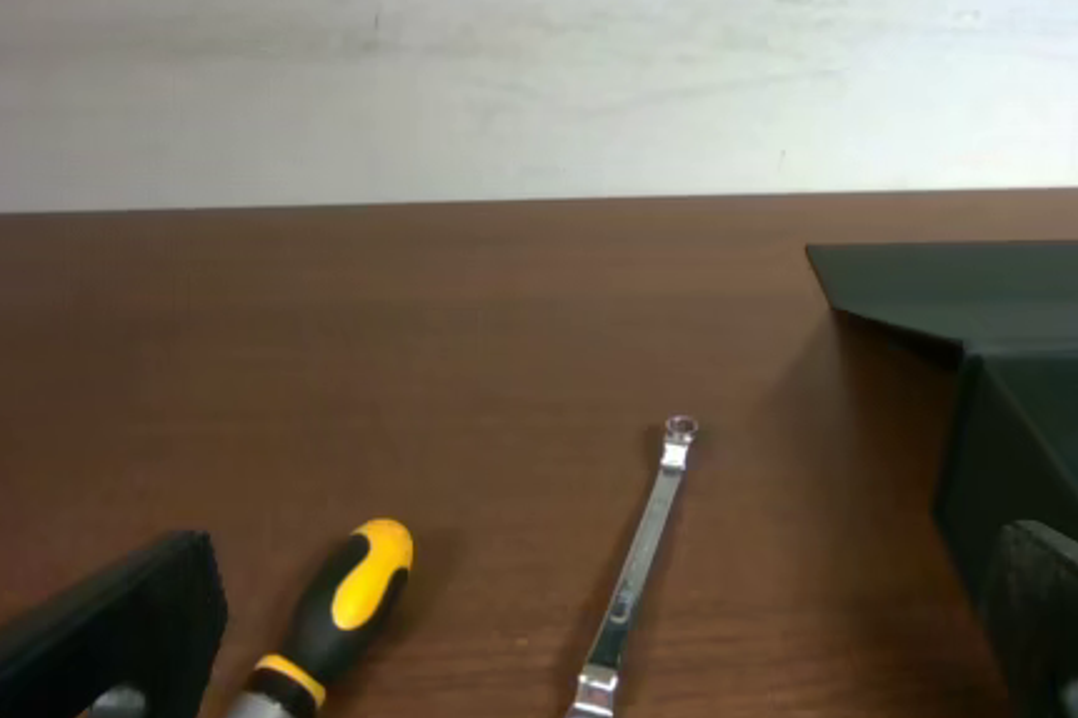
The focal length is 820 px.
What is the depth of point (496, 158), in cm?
61.9
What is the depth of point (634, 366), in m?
0.434
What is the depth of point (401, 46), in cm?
57.7
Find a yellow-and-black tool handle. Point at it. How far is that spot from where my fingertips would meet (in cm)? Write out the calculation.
Where the fingertips would meet: at (601, 569), depth ≈ 9.5 cm
Yellow-and-black tool handle: at (348, 596), depth ≈ 27.1 cm
Forward = object depth - fingertip depth = 27.1 - 9.5 = 17.6 cm
Right of the fingertips ≈ -8.6 cm
Down from the fingertips ≈ 7.2 cm
Total distance = √(forward² + right² + down²) = √(17.6² + (-8.6)² + 7.2²) = 20.9 cm
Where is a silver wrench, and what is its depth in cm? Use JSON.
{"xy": [671, 466], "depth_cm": 35.4}
